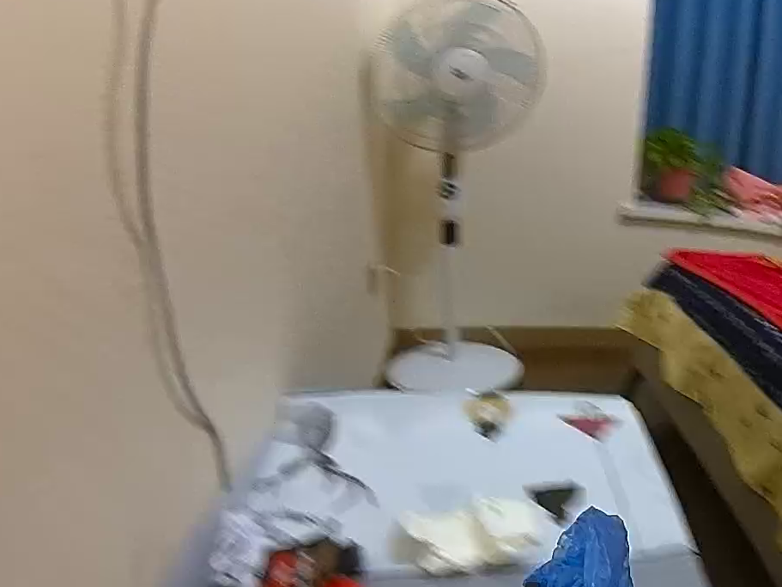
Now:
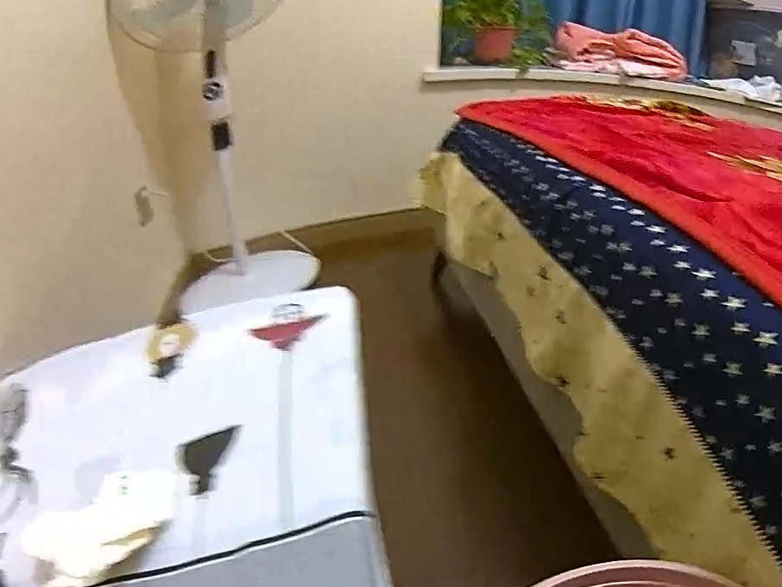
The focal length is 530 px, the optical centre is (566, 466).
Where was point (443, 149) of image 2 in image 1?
[652, 287]
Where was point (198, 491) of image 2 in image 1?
[557, 519]
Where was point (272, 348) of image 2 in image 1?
[584, 434]
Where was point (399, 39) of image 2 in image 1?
[600, 174]
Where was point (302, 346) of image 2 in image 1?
[611, 438]
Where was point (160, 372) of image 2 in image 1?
[484, 432]
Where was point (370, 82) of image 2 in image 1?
[576, 208]
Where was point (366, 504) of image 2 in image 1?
[694, 548]
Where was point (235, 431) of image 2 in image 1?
[576, 486]
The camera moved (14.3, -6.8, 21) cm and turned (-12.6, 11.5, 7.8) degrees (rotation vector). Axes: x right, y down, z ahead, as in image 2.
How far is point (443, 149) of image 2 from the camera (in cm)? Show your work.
Same point in image 1: (652, 287)
Lens distortion: too large to triangulate
Depth by eye ≈ 91.6 cm
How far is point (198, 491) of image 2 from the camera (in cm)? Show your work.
Same point in image 1: (557, 519)
Lens distortion: too large to triangulate
Depth by eye ≈ 30.4 cm
